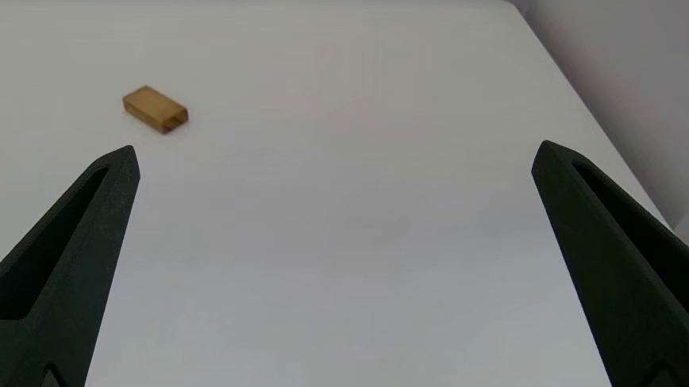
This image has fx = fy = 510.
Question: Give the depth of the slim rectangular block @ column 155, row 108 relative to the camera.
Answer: 425 mm

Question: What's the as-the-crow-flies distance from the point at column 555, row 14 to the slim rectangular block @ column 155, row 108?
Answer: 471 mm

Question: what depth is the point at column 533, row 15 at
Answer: 675 mm

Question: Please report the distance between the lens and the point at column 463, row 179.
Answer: 398 mm

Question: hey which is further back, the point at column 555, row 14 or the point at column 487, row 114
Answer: the point at column 555, row 14

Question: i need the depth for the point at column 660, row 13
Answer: 451 mm

